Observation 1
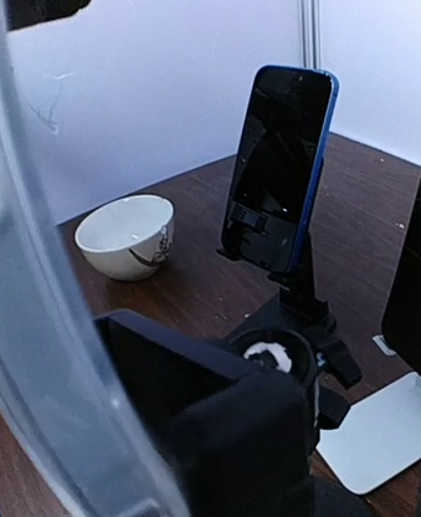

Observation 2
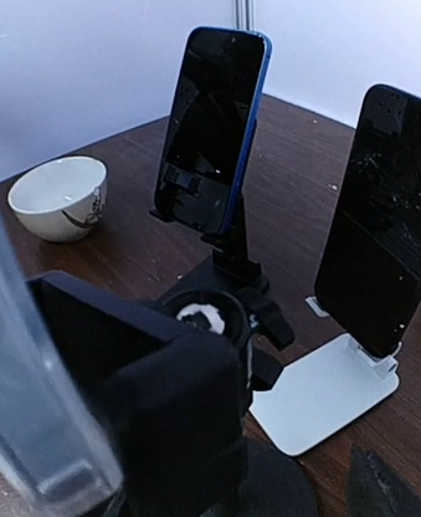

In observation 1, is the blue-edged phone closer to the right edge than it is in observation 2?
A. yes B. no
A
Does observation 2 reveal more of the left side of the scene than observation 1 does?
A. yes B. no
B
